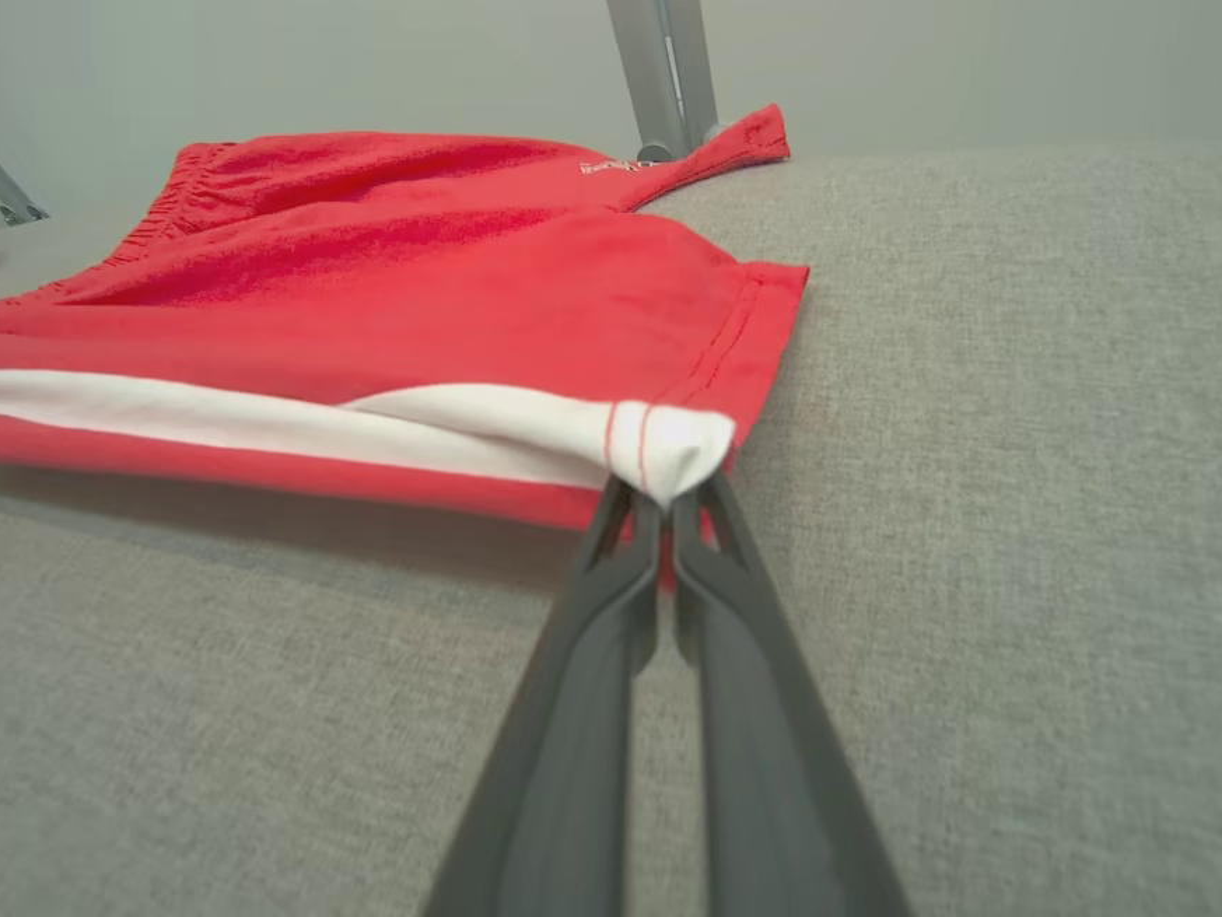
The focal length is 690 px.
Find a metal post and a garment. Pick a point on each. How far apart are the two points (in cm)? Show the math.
Metal post: pixel (651, 28), depth ≈ 55.6 cm
Garment: pixel (375, 231), depth ≈ 26.6 cm
Gap across the image ≈ 26.4 cm
Depth gap = 55.6 - 26.6 = 29.0 cm
Straight-line distance = sqrt(gap across the image^2 + depth gap^2) = sqrt(26.4^2 + 29.0^2) = 39.2 cm
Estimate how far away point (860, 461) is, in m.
0.17
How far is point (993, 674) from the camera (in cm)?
12.9
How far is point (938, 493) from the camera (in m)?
0.16
